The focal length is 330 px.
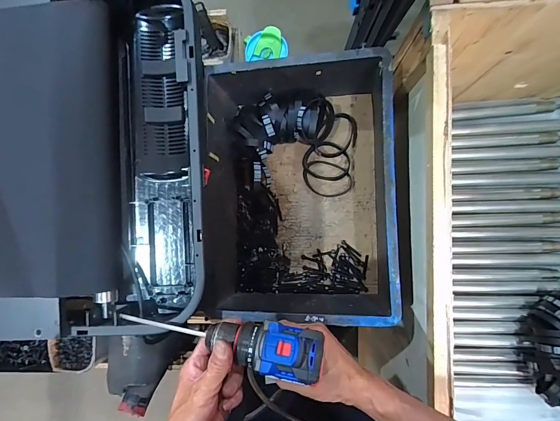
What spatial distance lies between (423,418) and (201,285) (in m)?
0.302

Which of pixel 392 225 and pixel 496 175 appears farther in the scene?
pixel 496 175

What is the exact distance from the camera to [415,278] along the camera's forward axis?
23.88 inches

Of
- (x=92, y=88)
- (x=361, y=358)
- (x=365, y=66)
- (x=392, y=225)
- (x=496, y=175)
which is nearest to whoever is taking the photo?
(x=92, y=88)

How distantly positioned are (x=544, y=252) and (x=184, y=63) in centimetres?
96.5

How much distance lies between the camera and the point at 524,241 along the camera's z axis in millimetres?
858

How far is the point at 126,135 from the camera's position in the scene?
47.0 centimetres

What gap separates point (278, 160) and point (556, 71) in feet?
1.998

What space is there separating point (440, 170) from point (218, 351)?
37.9cm

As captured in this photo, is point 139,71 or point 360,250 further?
point 360,250

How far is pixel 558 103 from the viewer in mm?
854

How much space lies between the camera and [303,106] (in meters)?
0.653

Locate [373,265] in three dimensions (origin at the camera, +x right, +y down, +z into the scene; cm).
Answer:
(20.1, 11.7, 70.1)

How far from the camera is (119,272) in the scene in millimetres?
468

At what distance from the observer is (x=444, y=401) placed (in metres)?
0.457

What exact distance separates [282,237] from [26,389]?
1490mm

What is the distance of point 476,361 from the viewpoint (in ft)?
3.097

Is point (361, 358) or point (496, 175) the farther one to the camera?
point (361, 358)

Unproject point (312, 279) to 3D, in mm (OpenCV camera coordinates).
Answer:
(72, 151, 720)

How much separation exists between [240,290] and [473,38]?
64.9 centimetres

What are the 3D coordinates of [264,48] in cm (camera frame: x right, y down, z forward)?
(-3.6, -36.8, 74.3)

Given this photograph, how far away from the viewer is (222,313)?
59.9cm

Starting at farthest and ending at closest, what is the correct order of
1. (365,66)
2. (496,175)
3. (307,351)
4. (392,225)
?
(496,175), (365,66), (392,225), (307,351)
